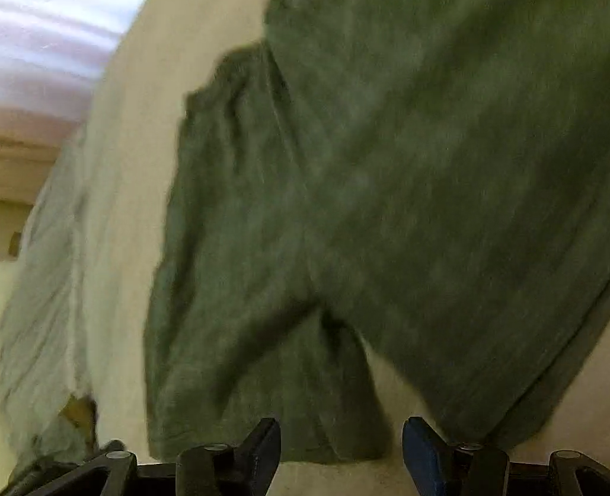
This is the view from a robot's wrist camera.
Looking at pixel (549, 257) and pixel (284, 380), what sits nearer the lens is pixel (549, 257).
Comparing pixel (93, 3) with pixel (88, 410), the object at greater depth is pixel (93, 3).
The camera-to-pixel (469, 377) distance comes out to 6.0 inches.
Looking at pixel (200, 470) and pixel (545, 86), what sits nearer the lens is pixel (200, 470).
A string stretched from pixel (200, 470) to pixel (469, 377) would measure 4.3 inches.
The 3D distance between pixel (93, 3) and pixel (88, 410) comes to 59.7 inches.
